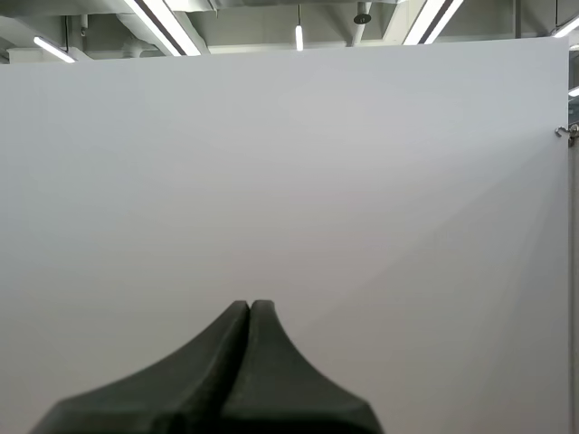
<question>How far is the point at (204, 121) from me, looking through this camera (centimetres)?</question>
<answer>61.3</answer>
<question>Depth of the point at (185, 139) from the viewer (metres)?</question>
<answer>0.616</answer>
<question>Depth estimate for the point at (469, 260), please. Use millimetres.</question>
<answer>593</answer>
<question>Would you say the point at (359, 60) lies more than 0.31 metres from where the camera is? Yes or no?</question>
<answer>Yes</answer>
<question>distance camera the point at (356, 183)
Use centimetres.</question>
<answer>60.2</answer>
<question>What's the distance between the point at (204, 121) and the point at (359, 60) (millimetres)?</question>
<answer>286</answer>
